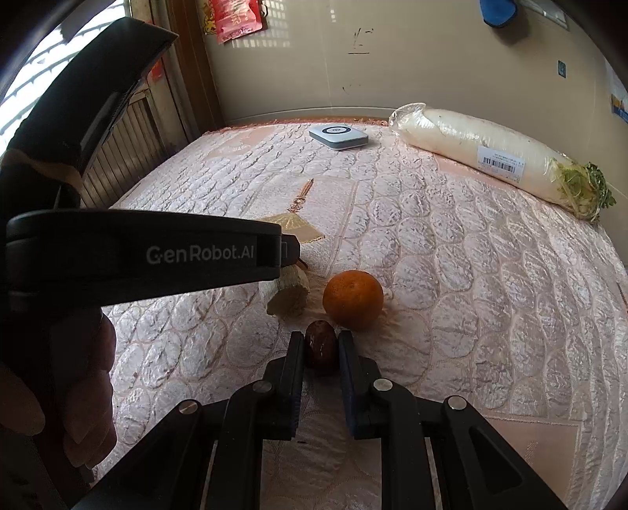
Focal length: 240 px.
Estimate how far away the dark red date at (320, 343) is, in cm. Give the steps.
Actual size ≈ 2.7 cm
Opposite edges: (320, 319), (322, 374)
Size in pixels = √((322 − 320)² + (374 − 319)²) = 55 px
Depth = focal length × actual size ÷ size in pixels = 240 × 2.7 ÷ 55 = 11.8 cm
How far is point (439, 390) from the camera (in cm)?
10.2
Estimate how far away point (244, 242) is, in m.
0.065
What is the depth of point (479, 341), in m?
0.114
